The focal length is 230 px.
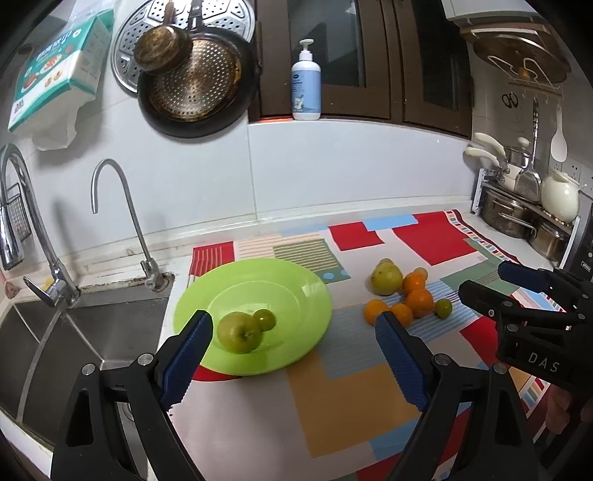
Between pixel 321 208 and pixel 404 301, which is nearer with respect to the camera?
pixel 404 301

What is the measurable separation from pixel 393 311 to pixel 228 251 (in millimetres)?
324

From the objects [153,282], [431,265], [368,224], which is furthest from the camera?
[368,224]

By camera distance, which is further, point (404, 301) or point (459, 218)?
point (459, 218)

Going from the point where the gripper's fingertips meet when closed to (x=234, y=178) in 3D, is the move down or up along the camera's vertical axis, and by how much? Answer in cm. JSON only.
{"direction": "up", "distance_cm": 18.0}

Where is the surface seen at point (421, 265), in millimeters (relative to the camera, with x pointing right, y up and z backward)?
(245, -27, -388)

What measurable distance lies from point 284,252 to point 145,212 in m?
0.31

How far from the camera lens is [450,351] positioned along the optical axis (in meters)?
0.22

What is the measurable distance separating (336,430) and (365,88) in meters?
0.66

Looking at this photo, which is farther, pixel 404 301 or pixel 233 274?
pixel 233 274

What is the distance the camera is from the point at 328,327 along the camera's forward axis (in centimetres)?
28.4

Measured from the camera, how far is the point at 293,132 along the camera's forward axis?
0.41 m

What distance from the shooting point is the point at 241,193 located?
44.7cm

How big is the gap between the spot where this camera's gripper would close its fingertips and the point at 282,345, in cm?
14.4

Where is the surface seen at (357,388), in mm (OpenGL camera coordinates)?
(69, -147, -205)

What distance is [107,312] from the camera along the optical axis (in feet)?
1.08

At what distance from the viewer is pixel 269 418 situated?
18.1 cm

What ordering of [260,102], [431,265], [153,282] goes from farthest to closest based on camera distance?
[260,102] > [431,265] > [153,282]

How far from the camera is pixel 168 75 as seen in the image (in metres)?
0.25

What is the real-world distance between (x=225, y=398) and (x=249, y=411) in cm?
3.0

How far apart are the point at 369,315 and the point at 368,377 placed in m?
0.08

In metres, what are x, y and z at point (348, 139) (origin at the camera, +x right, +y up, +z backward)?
(0.118, 0.241, -0.438)

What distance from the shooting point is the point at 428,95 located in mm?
469

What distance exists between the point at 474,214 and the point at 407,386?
0.82 metres

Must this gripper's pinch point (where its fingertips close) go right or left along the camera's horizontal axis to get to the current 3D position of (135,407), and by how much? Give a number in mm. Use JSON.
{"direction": "left", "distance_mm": 48}

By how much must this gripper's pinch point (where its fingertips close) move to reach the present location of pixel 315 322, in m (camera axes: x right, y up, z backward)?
(0.028, -0.054, -0.146)

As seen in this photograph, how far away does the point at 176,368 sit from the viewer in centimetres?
6.9
